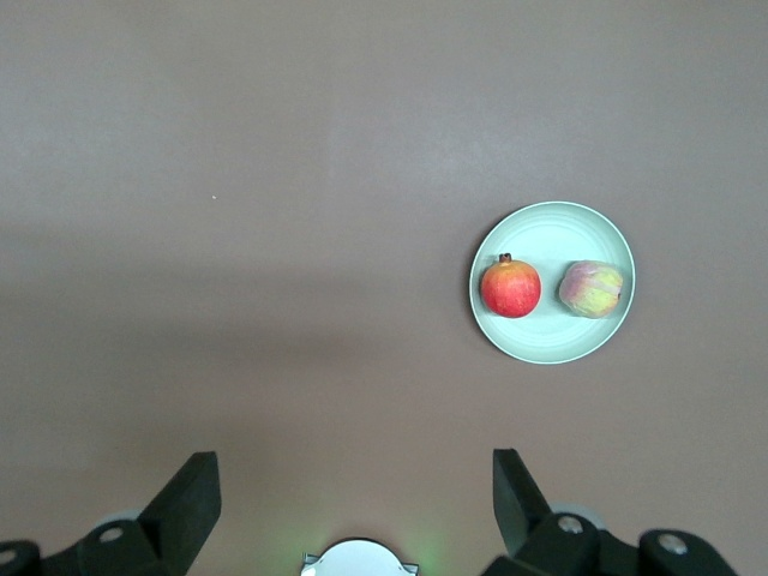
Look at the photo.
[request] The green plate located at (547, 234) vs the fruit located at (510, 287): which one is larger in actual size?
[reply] the green plate
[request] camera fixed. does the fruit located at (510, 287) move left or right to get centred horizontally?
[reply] left
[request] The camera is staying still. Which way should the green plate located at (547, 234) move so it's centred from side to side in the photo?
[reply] left
